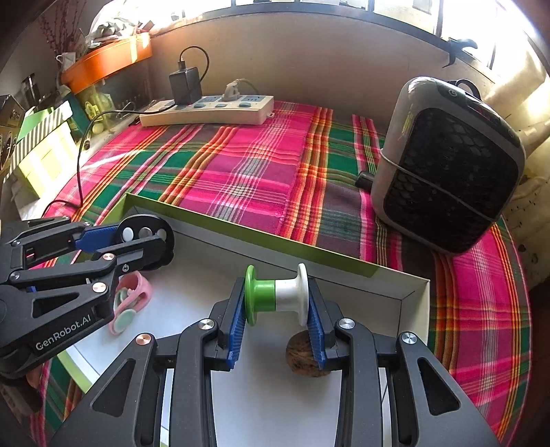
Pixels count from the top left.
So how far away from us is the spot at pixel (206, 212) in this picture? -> approximately 18.1 centimetres
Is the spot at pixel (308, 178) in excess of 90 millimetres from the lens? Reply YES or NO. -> YES
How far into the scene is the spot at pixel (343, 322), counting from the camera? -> approximately 7.5 centimetres
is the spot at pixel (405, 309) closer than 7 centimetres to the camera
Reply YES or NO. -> NO
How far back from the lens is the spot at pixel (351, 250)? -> approximately 15.9 centimetres
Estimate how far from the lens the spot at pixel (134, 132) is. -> approximately 31.3 centimetres
